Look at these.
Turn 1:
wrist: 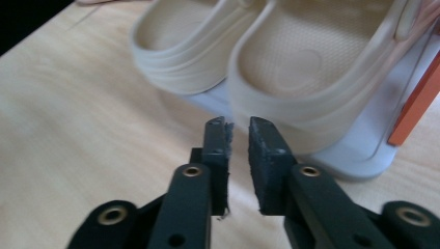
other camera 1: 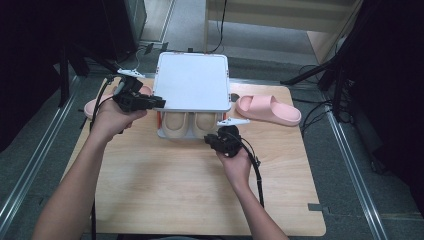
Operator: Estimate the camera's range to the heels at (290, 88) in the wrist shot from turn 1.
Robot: 147 mm
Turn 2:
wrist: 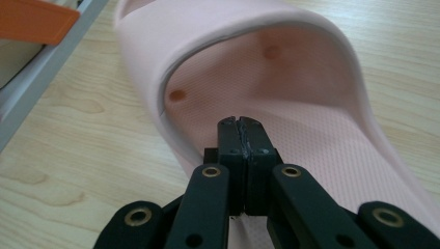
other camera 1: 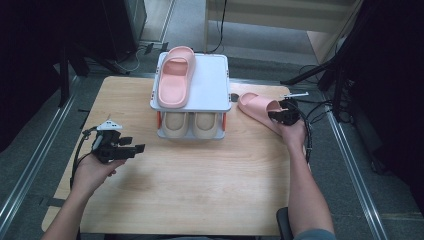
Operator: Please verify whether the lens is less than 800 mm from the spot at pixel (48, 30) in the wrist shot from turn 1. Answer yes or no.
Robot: yes
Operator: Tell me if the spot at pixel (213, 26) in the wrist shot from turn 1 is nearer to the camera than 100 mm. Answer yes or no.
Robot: no
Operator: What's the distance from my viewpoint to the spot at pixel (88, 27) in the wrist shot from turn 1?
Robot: 338 mm
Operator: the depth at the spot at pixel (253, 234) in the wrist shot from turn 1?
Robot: 144 mm
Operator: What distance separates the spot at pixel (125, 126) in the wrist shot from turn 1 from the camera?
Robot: 217 mm
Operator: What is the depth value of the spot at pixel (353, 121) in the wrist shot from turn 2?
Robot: 127 mm
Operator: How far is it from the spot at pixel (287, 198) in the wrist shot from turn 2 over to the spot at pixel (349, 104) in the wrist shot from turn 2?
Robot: 93 mm
